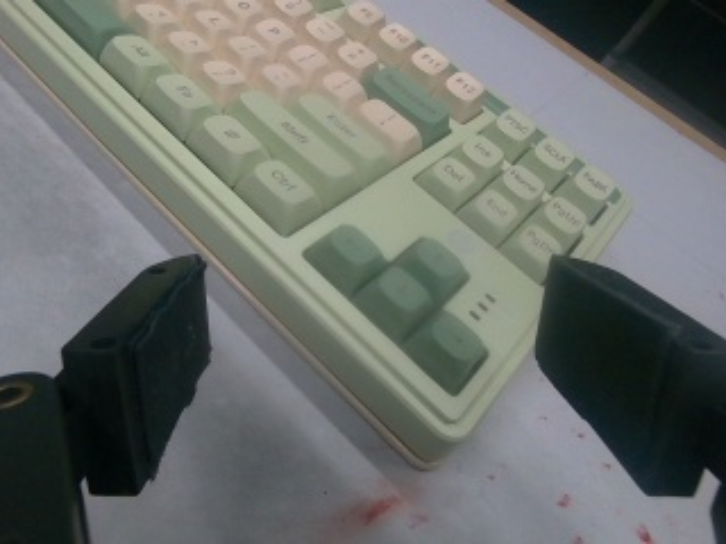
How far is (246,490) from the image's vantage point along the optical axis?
0.392 ft

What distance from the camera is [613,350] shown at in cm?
8.3

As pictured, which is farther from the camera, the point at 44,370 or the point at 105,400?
the point at 44,370

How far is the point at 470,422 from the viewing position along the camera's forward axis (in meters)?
0.131

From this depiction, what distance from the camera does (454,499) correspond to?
0.139 metres

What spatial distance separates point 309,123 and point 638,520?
0.546ft

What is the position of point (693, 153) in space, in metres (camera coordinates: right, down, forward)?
(0.236, -0.085, 0.365)

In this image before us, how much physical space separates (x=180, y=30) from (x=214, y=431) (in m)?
0.143

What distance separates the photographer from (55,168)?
154 mm

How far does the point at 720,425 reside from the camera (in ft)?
0.230

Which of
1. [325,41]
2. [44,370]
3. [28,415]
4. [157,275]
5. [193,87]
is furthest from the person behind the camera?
[325,41]

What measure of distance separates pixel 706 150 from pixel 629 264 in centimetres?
20.2

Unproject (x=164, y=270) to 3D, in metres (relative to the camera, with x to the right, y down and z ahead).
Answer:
(-0.036, 0.000, 0.089)

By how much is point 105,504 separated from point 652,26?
171.3cm

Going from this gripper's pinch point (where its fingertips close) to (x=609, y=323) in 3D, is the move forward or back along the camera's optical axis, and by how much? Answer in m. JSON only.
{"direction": "back", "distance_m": 0.029}

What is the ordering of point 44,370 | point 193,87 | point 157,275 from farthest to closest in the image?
point 193,87 → point 44,370 → point 157,275

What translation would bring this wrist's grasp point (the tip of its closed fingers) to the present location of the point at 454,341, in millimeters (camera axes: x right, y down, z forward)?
(22, 12, 21)

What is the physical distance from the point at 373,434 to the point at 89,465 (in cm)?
8.8

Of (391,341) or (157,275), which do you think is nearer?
(157,275)

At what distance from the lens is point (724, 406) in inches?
2.79

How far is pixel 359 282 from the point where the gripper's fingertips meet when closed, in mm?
27

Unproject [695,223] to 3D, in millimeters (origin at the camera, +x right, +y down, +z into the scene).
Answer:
(194, -29, 298)

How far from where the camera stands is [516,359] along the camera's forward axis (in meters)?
0.147

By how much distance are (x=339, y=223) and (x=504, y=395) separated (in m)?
0.080

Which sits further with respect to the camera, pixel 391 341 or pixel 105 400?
pixel 391 341

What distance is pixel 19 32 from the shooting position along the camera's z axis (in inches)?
6.47

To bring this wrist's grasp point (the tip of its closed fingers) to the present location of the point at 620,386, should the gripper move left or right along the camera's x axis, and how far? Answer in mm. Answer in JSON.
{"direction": "right", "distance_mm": 39}
